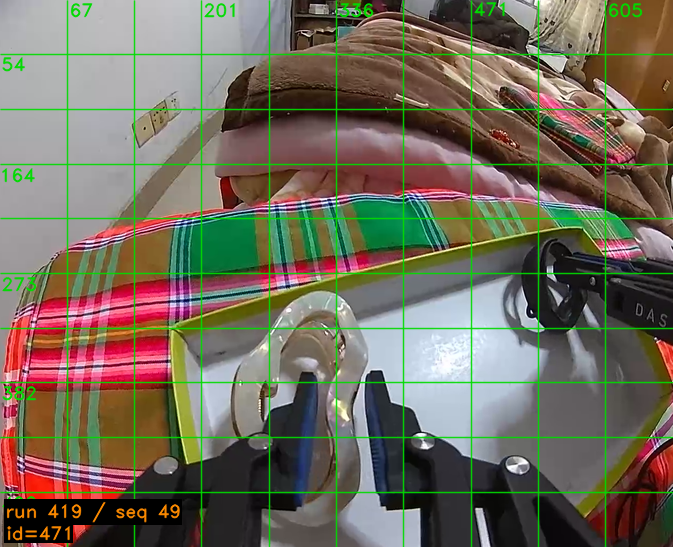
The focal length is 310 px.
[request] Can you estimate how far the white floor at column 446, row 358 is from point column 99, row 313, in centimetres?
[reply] 20.7
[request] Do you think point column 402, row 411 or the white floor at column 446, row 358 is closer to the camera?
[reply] point column 402, row 411
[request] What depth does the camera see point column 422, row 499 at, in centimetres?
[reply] 6.0
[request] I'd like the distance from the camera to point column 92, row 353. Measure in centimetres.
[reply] 13.8
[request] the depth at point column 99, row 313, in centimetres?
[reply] 15.3
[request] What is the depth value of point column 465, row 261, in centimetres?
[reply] 16.7
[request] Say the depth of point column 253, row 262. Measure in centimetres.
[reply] 18.0
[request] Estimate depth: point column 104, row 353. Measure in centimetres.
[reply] 13.9
